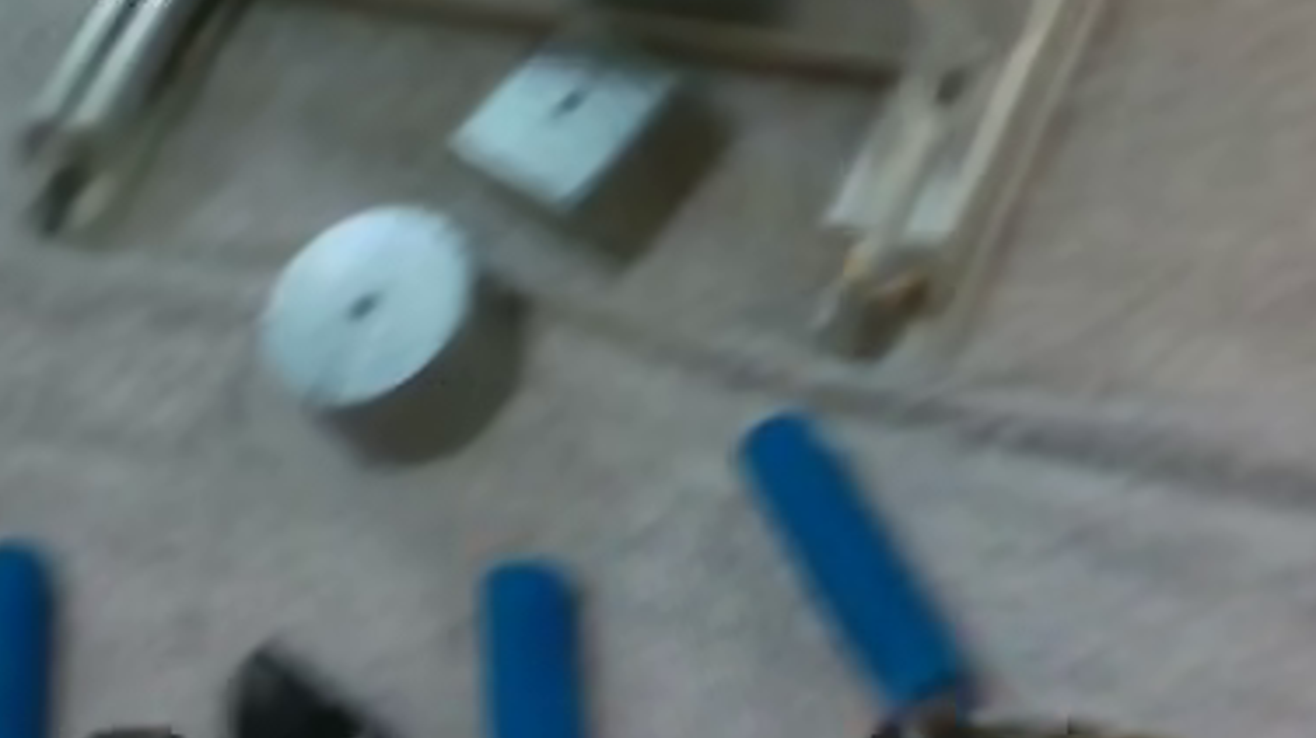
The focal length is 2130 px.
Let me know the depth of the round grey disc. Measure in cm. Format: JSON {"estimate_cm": 45.0}
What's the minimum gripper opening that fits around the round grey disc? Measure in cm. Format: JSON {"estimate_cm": 5.6}
